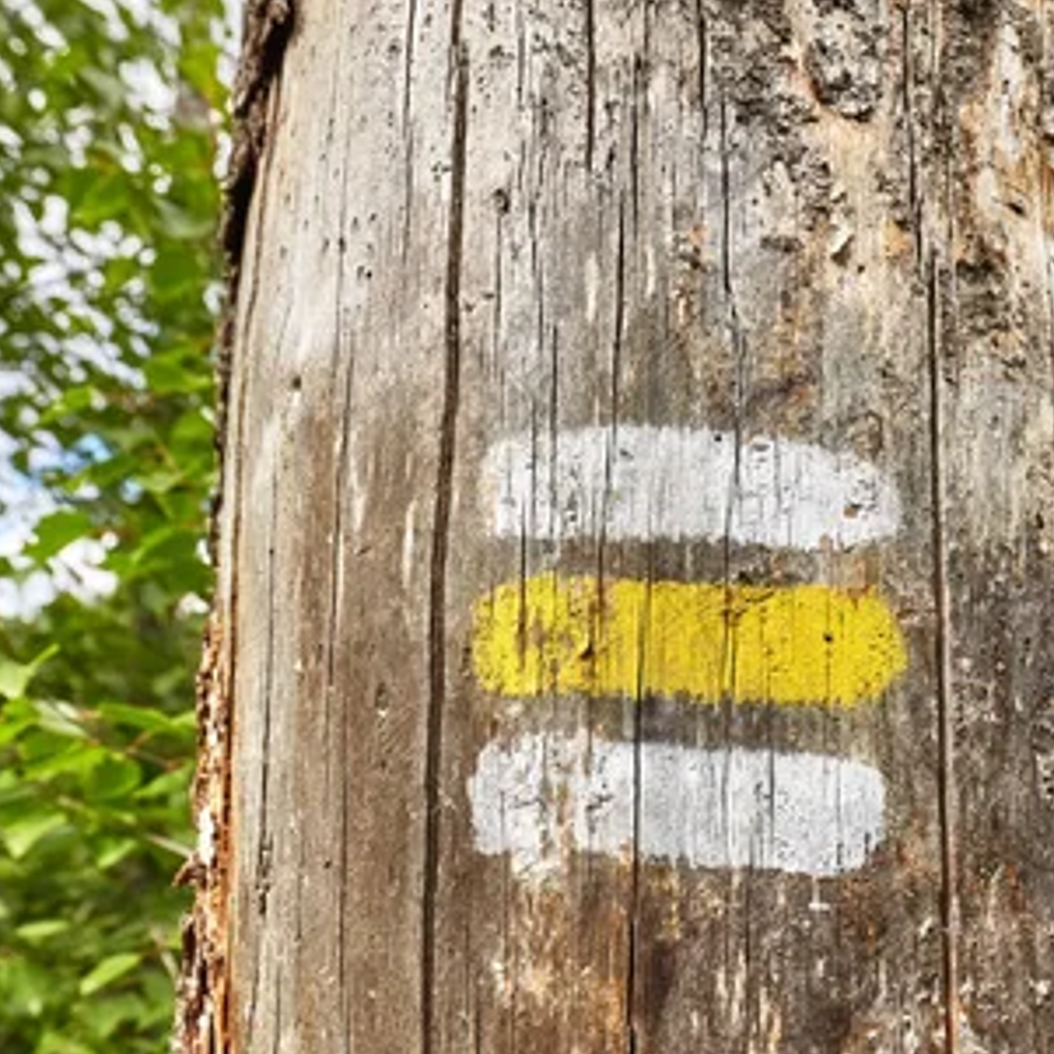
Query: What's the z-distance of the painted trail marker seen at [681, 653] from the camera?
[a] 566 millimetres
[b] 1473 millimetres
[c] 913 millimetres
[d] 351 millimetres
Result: [d]
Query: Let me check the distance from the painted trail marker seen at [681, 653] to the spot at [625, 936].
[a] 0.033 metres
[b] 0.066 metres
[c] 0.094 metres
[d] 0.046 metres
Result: [b]
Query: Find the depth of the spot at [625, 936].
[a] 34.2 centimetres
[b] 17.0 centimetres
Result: [a]
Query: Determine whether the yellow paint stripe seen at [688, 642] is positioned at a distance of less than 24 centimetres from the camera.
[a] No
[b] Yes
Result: [a]
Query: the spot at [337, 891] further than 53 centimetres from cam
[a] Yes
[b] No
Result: [b]
